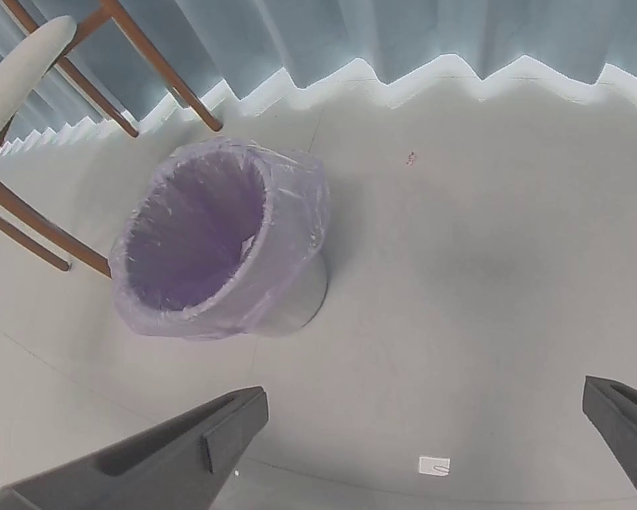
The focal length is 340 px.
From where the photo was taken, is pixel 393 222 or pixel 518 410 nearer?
pixel 518 410

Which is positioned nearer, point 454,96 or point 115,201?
point 454,96

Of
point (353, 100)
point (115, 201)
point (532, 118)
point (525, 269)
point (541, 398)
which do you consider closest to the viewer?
point (541, 398)

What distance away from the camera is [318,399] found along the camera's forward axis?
525mm

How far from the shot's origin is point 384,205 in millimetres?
609

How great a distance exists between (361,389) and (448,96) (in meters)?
0.610

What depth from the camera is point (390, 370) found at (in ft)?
1.637

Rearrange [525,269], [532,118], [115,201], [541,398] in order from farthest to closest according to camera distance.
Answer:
[115,201] > [532,118] > [525,269] > [541,398]

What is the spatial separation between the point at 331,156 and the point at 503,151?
34.7 centimetres

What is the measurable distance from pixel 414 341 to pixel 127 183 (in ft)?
2.844

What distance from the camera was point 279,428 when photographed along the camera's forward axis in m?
0.531

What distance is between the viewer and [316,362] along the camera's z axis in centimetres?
54.9

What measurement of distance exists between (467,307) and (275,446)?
1.223 feet

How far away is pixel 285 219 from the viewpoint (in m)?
0.396

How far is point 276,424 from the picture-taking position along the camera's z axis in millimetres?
536

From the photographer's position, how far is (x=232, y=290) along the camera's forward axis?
14.39 inches

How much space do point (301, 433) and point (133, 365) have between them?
1.295 ft

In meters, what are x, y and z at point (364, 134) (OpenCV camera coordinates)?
(0.089, -0.252, 0.695)

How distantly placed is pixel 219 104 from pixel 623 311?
1.055m

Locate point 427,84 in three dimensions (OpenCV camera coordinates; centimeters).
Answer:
(23.1, -39.0, 69.5)

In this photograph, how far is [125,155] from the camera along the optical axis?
3.287 feet

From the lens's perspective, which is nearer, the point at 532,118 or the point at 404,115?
the point at 532,118

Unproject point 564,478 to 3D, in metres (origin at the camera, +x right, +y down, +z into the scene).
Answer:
(0.306, 0.320, 0.341)
